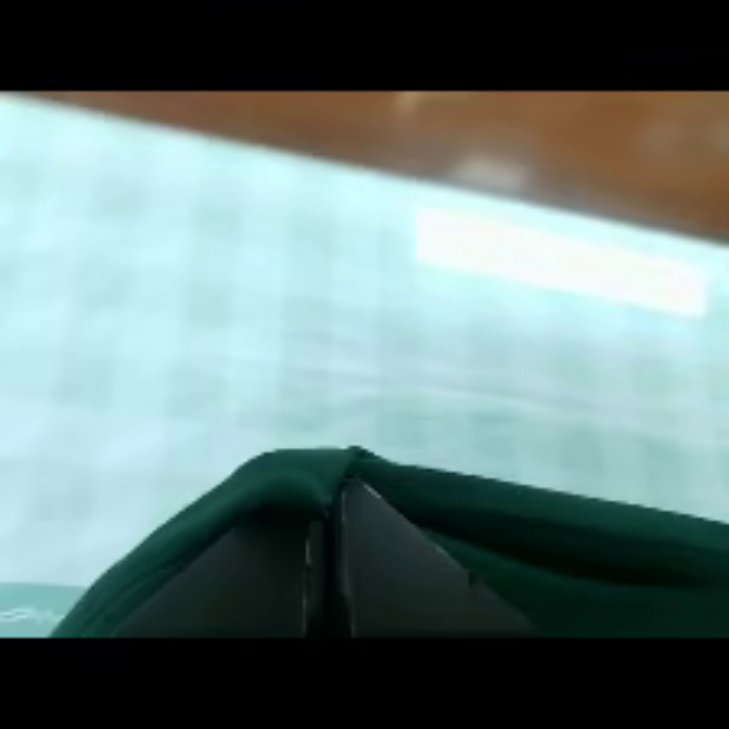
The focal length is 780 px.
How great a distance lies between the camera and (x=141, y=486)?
1.685ft

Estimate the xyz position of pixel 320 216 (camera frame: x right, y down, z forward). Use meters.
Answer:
(-0.016, -0.129, 0.628)

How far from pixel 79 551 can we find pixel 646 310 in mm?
505

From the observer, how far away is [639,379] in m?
0.659

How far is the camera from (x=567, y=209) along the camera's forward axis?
2.289 ft

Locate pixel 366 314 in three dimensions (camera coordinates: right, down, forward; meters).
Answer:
(0.020, -0.049, 0.609)

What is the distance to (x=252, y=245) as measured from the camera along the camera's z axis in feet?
1.972

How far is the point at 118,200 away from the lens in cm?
58.2

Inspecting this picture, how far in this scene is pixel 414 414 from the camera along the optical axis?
23.23 inches

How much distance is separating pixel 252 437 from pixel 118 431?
0.090m

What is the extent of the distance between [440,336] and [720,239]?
316 mm

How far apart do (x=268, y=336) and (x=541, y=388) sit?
0.737 feet

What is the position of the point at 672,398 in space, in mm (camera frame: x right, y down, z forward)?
(281, 18, 662)

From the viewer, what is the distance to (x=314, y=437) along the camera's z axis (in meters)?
0.561

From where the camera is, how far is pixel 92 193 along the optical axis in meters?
0.577

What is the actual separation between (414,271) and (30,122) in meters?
0.314

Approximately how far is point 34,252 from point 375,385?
10.35 inches

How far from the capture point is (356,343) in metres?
0.598
